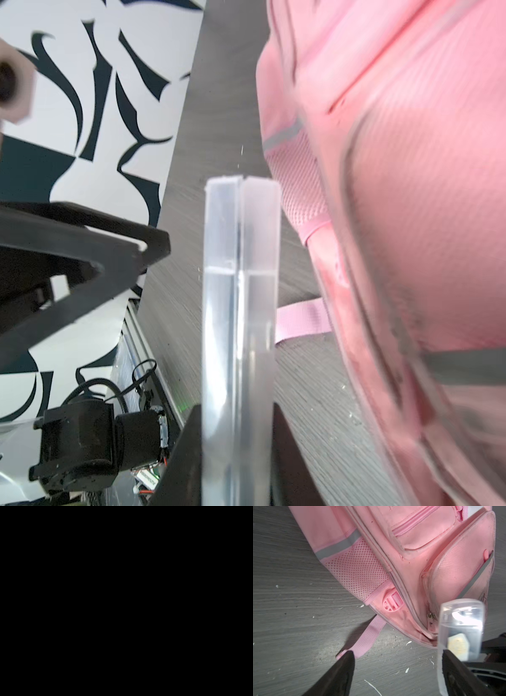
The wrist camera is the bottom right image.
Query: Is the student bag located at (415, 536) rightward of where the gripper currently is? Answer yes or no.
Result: yes
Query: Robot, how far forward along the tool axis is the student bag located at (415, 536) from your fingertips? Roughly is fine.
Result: ~10 cm
